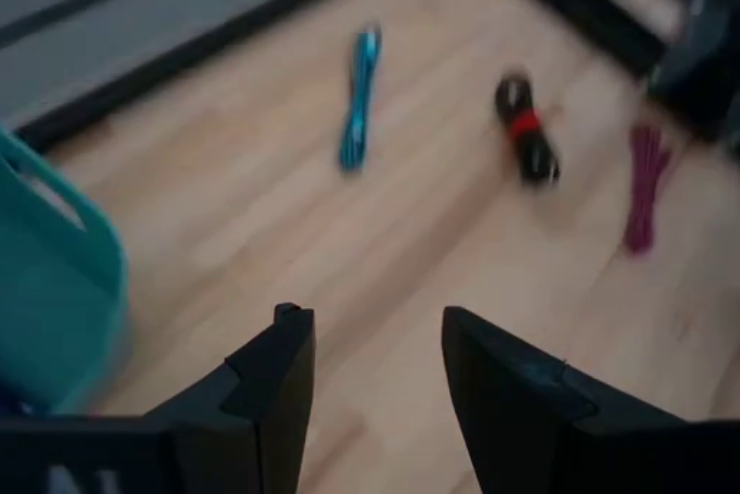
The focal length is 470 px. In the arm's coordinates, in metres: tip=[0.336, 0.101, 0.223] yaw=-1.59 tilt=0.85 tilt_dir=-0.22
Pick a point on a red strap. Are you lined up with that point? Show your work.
Red strap: at (527, 123)
Where the gripper would land if it went straight down: (281, 437)
Error right in the image ≈ 0.212 m
Error up in the image ≈ 0.278 m
Image right, in the arm's axes = (cos(yaw), sin(yaw)) = (cos(-1.59), sin(-1.59)) = (-0.019, -1.000)
Image up, in the arm's axes = (-sin(yaw), cos(yaw)) = (1.000, -0.019)
Move = error right × image right + error up × image up = 0.212 × (-0.019, -1.000) + 0.278 × (1.000, -0.019) = (0.274, -0.217) m
New position = tip + move = (0.336, 0.101) + (0.274, -0.217) = (0.610, -0.116) m
Distance to move = √(0.274² + (-0.217)²) = 0.350 m
Lined up (within 0.02 m)? 0.350 ≥ 0.02, so no
